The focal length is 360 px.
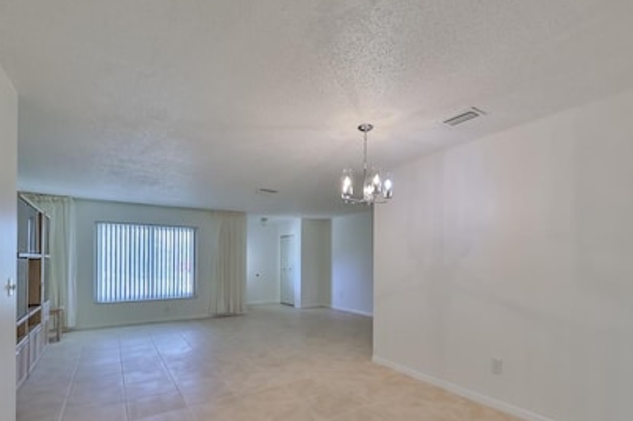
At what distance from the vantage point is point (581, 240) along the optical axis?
2.50 meters

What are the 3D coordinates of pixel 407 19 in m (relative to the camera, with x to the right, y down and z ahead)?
(0.43, -0.86, 1.72)

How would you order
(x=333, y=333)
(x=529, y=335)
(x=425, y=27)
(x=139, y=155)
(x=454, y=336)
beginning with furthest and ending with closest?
1. (x=333, y=333)
2. (x=139, y=155)
3. (x=454, y=336)
4. (x=529, y=335)
5. (x=425, y=27)

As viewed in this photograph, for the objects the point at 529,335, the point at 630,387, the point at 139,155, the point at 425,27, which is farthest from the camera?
the point at 139,155

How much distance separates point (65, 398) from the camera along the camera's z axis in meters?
3.43

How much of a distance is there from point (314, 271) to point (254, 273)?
1.75 metres

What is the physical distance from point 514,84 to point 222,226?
7.01 meters

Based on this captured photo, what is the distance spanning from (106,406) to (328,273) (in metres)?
6.90

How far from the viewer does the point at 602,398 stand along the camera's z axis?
7.45 feet

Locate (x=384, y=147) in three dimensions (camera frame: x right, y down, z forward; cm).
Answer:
(70, -60, 361)

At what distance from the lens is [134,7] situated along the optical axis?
1.75 metres

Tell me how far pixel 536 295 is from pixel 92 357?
209 inches

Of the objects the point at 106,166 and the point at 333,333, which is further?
the point at 333,333

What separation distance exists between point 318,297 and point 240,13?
8.58m

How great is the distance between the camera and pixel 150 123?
3.16 metres

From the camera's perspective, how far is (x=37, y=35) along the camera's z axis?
6.59 feet

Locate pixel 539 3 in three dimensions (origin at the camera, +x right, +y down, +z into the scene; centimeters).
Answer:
(97, -88, 158)

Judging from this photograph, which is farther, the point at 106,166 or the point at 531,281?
the point at 106,166

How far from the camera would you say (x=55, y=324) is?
5.98m

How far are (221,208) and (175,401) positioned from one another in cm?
516

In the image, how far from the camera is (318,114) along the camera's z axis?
112 inches

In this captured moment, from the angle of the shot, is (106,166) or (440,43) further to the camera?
(106,166)

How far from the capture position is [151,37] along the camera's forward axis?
1.97 metres
